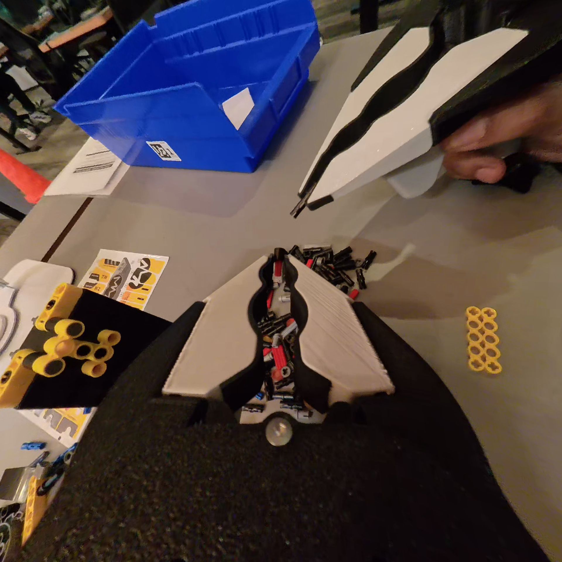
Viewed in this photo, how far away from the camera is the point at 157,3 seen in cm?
147.8

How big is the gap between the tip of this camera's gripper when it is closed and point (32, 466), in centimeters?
27.4

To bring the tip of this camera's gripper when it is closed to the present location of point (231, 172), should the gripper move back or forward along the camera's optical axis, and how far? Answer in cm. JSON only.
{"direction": "forward", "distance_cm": 14.8}

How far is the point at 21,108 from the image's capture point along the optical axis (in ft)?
11.670

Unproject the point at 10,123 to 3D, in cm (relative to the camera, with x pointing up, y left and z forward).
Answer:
(230.6, 395.5, 344.3)

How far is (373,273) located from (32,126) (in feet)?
16.581

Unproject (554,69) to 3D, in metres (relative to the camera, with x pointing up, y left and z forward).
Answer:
(0.077, -0.100, 0.086)

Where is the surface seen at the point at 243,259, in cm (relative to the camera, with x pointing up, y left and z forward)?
(2.1, 3.7, 23.3)

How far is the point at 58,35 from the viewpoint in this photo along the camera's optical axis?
1.587 metres

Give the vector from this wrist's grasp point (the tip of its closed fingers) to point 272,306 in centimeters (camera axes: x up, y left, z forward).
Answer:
(-3.6, 0.7, 4.5)

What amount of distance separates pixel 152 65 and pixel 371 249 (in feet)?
1.596

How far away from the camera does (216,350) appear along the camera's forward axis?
0.075m

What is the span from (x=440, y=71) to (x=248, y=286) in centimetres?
12.8

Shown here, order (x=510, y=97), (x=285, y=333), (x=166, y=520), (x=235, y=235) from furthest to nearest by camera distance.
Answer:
(x=235, y=235)
(x=285, y=333)
(x=510, y=97)
(x=166, y=520)

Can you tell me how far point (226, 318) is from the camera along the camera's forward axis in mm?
87

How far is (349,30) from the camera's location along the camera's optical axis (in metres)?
1.801

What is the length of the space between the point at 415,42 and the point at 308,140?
167 mm

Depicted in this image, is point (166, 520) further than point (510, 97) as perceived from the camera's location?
No

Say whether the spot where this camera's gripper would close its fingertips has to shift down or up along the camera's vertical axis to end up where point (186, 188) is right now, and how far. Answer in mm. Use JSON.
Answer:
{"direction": "up", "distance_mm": 109}

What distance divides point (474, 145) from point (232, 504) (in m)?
0.170

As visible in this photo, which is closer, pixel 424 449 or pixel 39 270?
pixel 424 449

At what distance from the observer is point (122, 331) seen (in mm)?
139

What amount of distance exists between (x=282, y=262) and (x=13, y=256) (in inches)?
19.91

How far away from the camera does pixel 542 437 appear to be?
0.120m

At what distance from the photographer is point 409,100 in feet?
0.359

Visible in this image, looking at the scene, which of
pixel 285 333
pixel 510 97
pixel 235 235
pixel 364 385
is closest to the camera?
pixel 364 385
